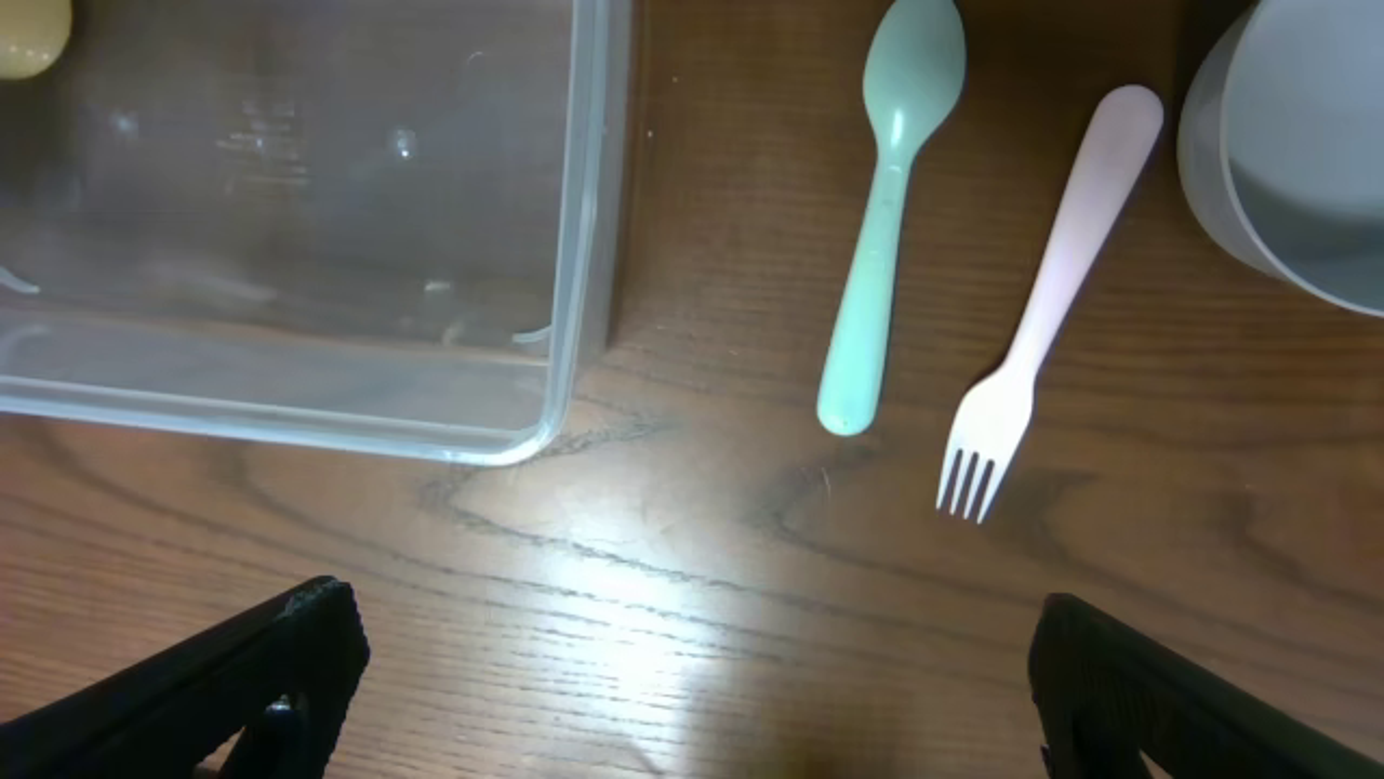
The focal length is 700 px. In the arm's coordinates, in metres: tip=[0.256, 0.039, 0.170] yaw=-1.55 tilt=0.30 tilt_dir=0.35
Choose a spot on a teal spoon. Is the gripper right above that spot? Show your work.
Teal spoon: pixel (887, 217)
Going straight down, the gripper lands at: (733, 408)
Offset right in the picture ~ 0.055 m
Offset up in the picture ~ 0.072 m
Picture right, in the arm's axes = (cos(yaw), sin(yaw)) = (cos(-1.55), sin(-1.55)) = (0.021, -1.000)
Picture up, in the arm's axes = (-sin(yaw), cos(yaw)) = (1.000, 0.021)
Move = offset right * picture right + offset up * picture up = 0.055 * (0.021, -1.000) + 0.072 * (1.000, 0.021) = (0.073, -0.053) m
Goal = tip + move = (0.256, 0.039) + (0.073, -0.053) = (0.329, -0.014) m
Length of the move = sqrt(0.073**2 + (-0.053)**2) = 0.090 m
Lined up (within 0.02 m)? 0.090 >= 0.02, so no
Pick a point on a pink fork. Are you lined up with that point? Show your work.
Pink fork: pixel (1056, 304)
Going straight down, the gripper lands at: (733, 408)
Offset right in the picture ~ 0.114 m
Offset up in the picture ~ 0.042 m
Picture right, in the arm's axes = (cos(yaw), sin(yaw)) = (cos(-1.55), sin(-1.55)) = (0.021, -1.000)
Picture up, in the arm's axes = (-sin(yaw), cos(yaw)) = (1.000, 0.021)
Move = offset right * picture right + offset up * picture up = 0.114 * (0.021, -1.000) + 0.042 * (1.000, 0.021) = (0.044, -0.113) m
Goal = tip + move = (0.256, 0.039) + (0.044, -0.113) = (0.300, -0.074) m
Length of the move = sqrt(0.044**2 + (-0.113)**2) = 0.121 m
Lined up (within 0.02 m)? 0.121 >= 0.02, so no
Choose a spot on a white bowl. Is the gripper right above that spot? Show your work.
White bowl: pixel (1298, 150)
Going straight down, the gripper lands at: (733, 408)
Offset right in the picture ~ 0.189 m
Offset up in the picture ~ 0.094 m
Picture right, in the arm's axes = (cos(yaw), sin(yaw)) = (cos(-1.55), sin(-1.55)) = (0.021, -1.000)
Picture up, in the arm's axes = (-sin(yaw), cos(yaw)) = (1.000, 0.021)
Move = offset right * picture right + offset up * picture up = 0.189 * (0.021, -1.000) + 0.094 * (1.000, 0.021) = (0.098, -0.187) m
Goal = tip + move = (0.256, 0.039) + (0.098, -0.187) = (0.354, -0.148) m
Length of the move = sqrt(0.098**2 + (-0.187)**2) = 0.211 m
Lined up (within 0.02 m)? 0.211 >= 0.02, so no
